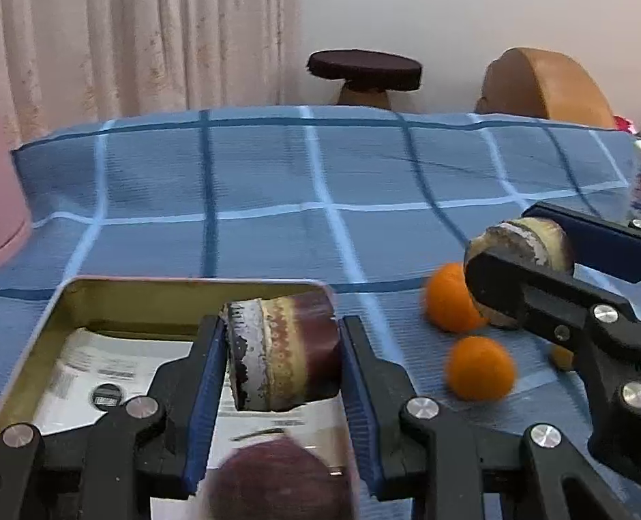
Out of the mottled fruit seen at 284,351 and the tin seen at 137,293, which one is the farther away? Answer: The tin.
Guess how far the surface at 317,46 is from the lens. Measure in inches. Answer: 94.5 inches.
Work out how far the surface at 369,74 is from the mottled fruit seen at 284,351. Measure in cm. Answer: 207.1 centimeters.
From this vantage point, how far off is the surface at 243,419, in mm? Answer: 199 millimeters.
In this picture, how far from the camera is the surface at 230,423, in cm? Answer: 19.6 centimeters.
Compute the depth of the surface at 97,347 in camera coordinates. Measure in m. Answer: 0.220 meters.
